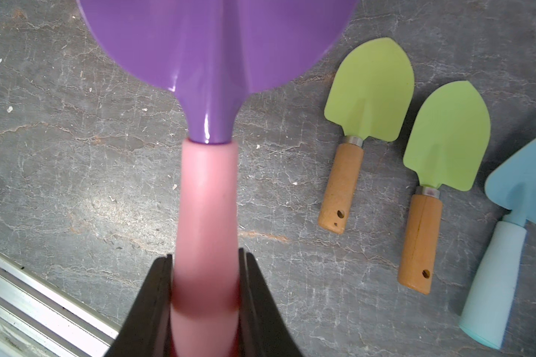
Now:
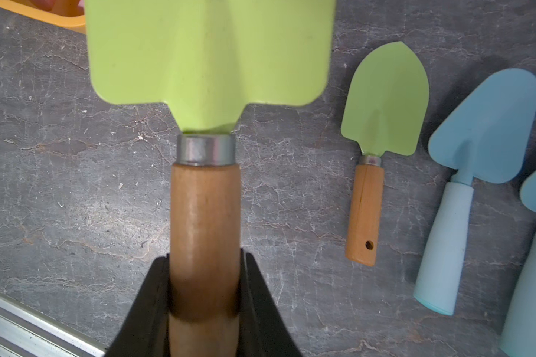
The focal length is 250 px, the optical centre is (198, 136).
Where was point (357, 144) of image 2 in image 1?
[415, 174]
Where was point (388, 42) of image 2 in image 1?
[454, 80]
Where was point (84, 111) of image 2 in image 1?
[144, 110]
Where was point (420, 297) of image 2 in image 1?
[466, 327]
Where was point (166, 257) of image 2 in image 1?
on the gripper
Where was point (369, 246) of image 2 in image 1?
[425, 275]
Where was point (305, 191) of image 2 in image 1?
[358, 213]
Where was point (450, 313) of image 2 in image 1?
[498, 346]
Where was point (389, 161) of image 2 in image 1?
[443, 194]
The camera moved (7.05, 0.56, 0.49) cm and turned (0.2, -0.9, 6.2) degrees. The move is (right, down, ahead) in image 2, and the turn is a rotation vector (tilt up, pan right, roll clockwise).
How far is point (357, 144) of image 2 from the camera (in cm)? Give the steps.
Match in image 1: (415, 174)
Lens distortion: small
Corrected for the turn = (415, 174) rotated by (-0.2, 0.9, -6.2) degrees = (425, 151)
Shift in x = 425 - 357 = 68 px
Pixels from centre = 425 - 198 = 227 px
Depth = (focal length · move right - pixels from centre · move ahead) / shift = (250 · 7.05 - 227 · 0.49) / 68 = (1762.5 - 111.23) / 68 = 1651.27 / 68 = 24.3 cm
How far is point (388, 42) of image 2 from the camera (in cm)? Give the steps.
Match in image 1: (454, 80)
Lens distortion: small, but non-square pixels can throw off triangulation
Depth by eye ≈ 24.5 cm
